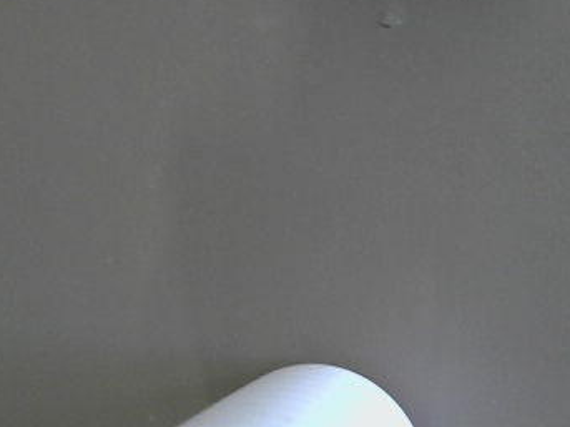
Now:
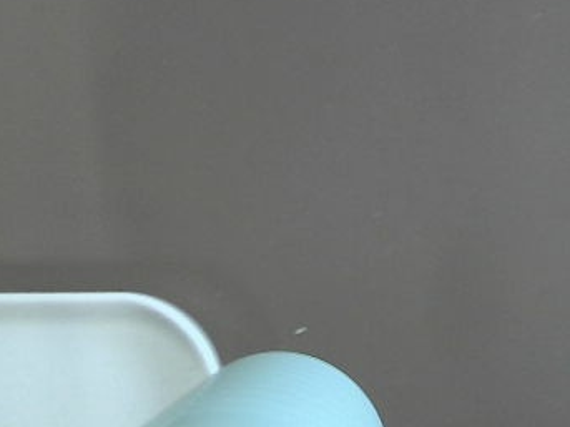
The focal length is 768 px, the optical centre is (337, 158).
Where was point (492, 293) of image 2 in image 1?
out of view
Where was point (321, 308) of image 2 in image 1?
out of view
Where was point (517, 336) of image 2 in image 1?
out of view
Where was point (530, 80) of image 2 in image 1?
out of view
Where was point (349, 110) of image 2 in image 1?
out of view
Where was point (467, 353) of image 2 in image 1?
out of view
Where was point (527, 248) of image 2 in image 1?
out of view
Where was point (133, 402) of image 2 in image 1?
out of view
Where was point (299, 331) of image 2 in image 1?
out of view
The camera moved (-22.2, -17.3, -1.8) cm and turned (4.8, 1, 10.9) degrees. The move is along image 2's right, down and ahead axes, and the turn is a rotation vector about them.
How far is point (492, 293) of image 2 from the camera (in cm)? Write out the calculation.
Match in image 1: out of view, so can't triangulate
Depth ~ 24.9 cm
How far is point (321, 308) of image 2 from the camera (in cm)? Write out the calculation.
Match in image 1: out of view, so can't triangulate
Depth ~ 25.8 cm
